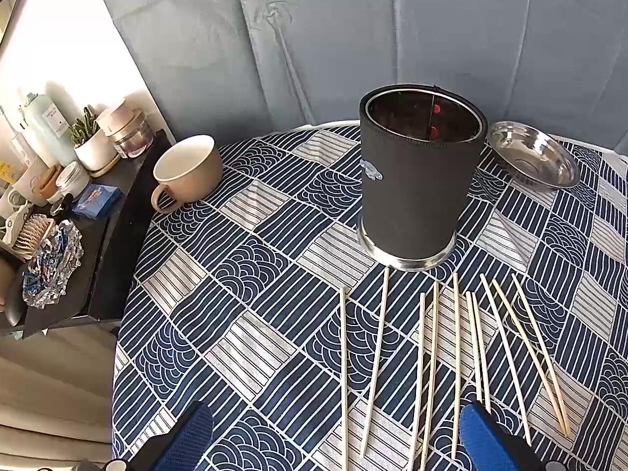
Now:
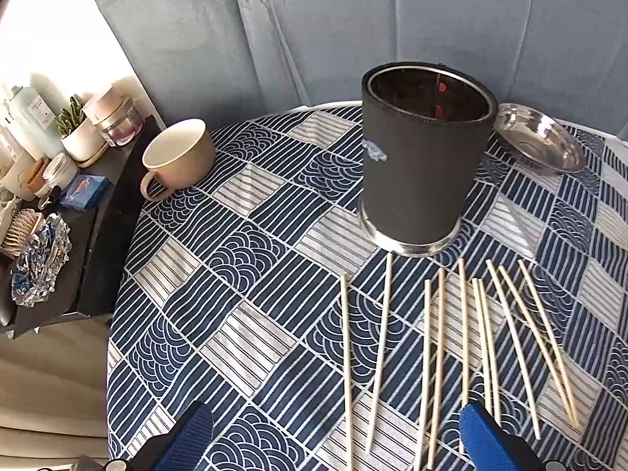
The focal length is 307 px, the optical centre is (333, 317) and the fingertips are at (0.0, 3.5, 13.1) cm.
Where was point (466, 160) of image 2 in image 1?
[459, 178]
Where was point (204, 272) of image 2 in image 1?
[210, 282]
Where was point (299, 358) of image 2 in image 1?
[299, 365]
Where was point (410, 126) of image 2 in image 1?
[405, 147]
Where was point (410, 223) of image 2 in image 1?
[406, 237]
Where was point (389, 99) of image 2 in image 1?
[386, 120]
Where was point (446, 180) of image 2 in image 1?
[439, 197]
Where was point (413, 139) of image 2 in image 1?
[408, 160]
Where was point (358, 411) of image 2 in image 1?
[354, 416]
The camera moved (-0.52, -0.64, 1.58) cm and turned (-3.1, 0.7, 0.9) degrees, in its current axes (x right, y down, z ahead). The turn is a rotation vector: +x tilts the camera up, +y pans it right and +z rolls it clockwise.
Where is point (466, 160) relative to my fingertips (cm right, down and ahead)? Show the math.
Same point in image 1: (459, 178)
Lens distortion: too large to triangulate
Depth by eye ≈ 19.3 cm
Right of the camera ≈ 9.9 cm
Down from the camera ≈ -11.8 cm
From the fingertips = (right, down, depth) - fingertips = (9.9, -11.8, 19.3) - (0.0, 3.5, 13.1) = (9.9, -15.3, 6.2) cm
Between the fingers? no
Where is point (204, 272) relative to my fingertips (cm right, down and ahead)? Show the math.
Same point in image 1: (210, 282)
Lens distortion: small
Corrected for the turn = (210, 282) rotated by (3.1, -0.7, -0.9) degrees = (204, 267)
Disparity in y = 267 - 272 = -5 px, too small to triangulate
Depth by eye ≈ 32.1 cm
Right of the camera ≈ -14.6 cm
Down from the camera ≈ -5.1 cm
From the fingertips = (right, down, depth) - fingertips = (-14.6, -5.1, 32.1) - (0.0, 3.5, 13.1) = (-14.6, -8.6, 19.0) cm
Between the fingers? no
